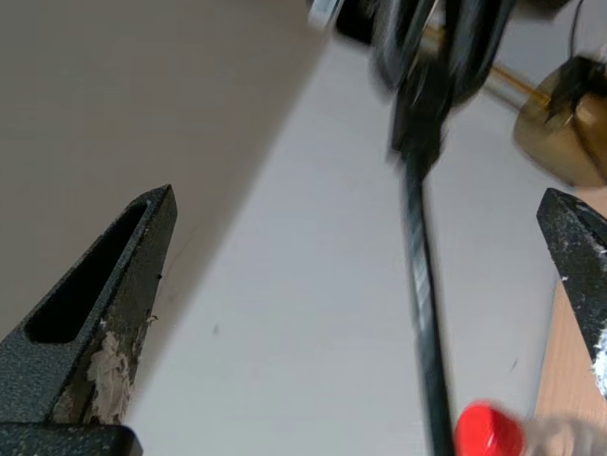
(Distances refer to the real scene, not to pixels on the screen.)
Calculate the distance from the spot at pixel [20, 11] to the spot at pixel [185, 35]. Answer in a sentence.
The segment joining the spot at pixel [20, 11] and the spot at pixel [185, 35] has a length of 0.159 m.

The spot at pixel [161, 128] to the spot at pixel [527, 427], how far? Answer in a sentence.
The spot at pixel [161, 128] and the spot at pixel [527, 427] sit about 0.409 m from each other.

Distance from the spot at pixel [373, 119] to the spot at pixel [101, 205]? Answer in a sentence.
Taking depth into account, the spot at pixel [101, 205] and the spot at pixel [373, 119] are 0.322 m apart.

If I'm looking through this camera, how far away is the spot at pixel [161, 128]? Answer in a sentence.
From the lens, the spot at pixel [161, 128] is about 0.480 m away.

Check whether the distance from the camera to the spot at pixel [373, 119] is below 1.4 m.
yes

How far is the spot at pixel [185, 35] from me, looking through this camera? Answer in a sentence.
The camera depth at the spot at pixel [185, 35] is 0.519 m.

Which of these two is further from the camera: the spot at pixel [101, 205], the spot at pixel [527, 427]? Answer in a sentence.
Of the spot at pixel [101, 205] and the spot at pixel [527, 427], the more remote from the camera is the spot at pixel [101, 205].

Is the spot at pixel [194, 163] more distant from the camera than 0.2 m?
yes

